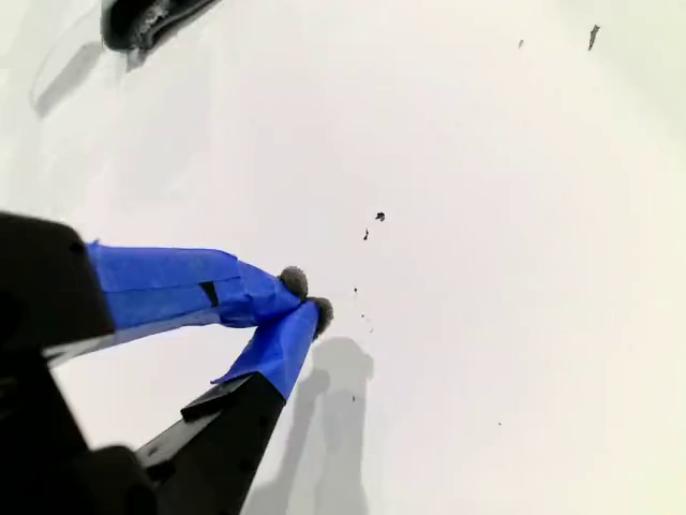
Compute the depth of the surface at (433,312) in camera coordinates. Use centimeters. around 15.1 centimeters
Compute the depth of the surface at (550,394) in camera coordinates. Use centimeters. around 13.1 centimeters
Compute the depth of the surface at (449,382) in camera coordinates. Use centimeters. around 14.4 centimeters
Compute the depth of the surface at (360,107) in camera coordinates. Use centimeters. around 18.5 centimeters
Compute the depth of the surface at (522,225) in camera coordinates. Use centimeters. around 14.5 centimeters
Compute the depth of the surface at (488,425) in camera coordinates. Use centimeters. around 13.6 centimeters
